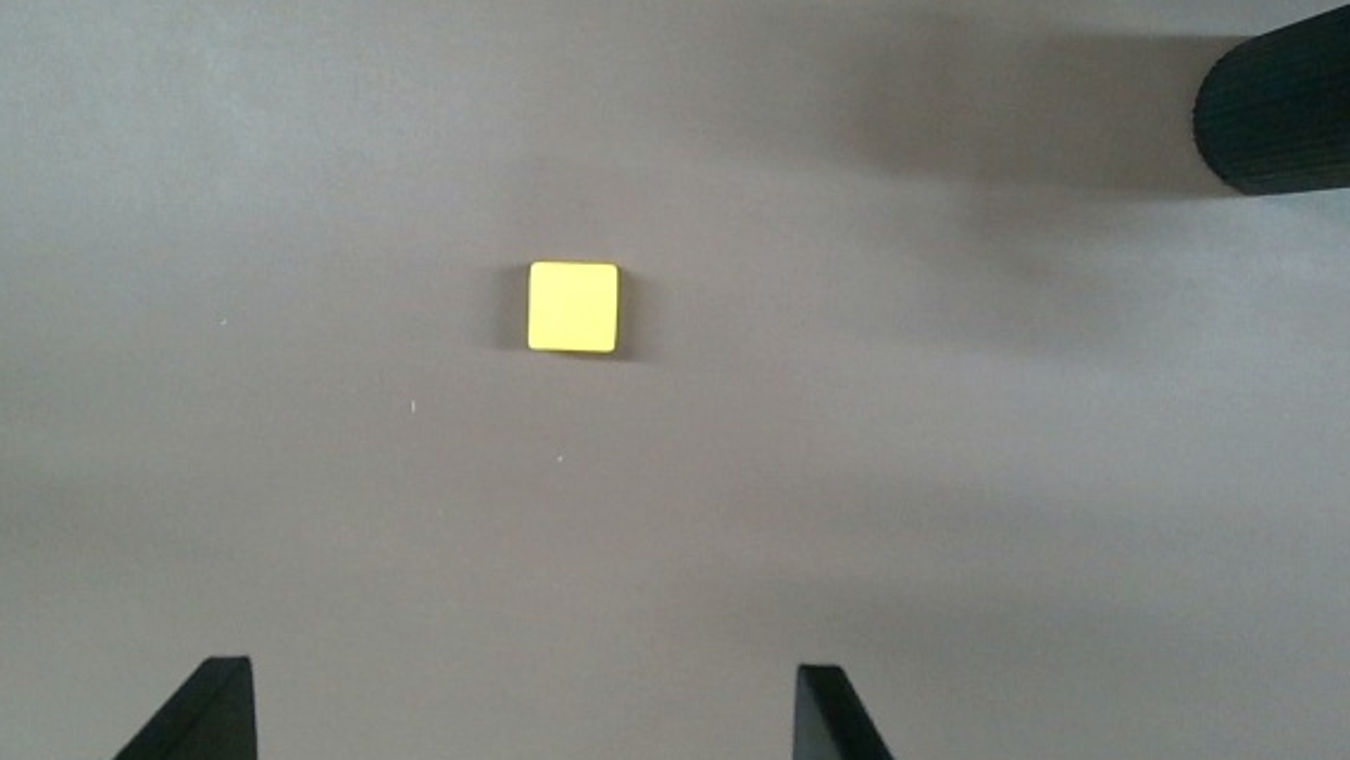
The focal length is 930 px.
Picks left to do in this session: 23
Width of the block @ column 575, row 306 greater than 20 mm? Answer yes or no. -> Yes
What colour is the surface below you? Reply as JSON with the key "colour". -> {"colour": "grey"}
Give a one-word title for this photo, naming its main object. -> Cube
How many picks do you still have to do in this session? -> I have 23 picks left to do.
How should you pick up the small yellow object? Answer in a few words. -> Grip two opposite sides gently
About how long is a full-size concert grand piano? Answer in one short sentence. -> A full-size concert grand piano is about 2.7 metres long.
